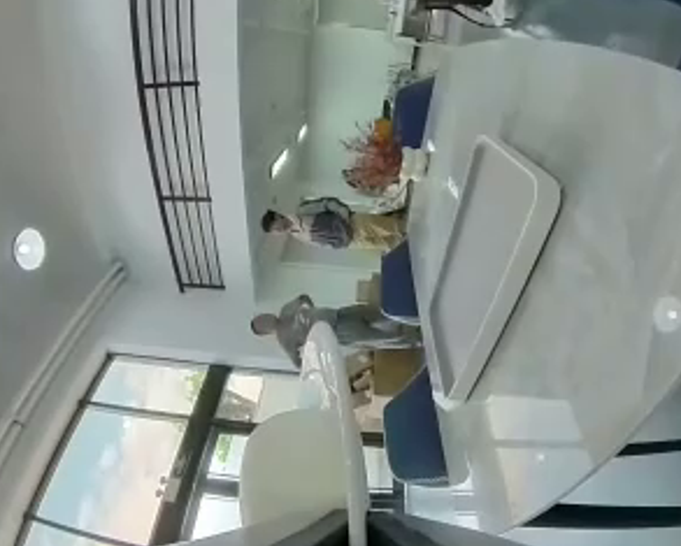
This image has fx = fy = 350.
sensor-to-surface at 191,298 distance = 18.1 feet.
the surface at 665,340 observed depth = 0.6 feet.
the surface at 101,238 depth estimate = 16.5 feet.
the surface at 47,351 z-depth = 12.7 feet.
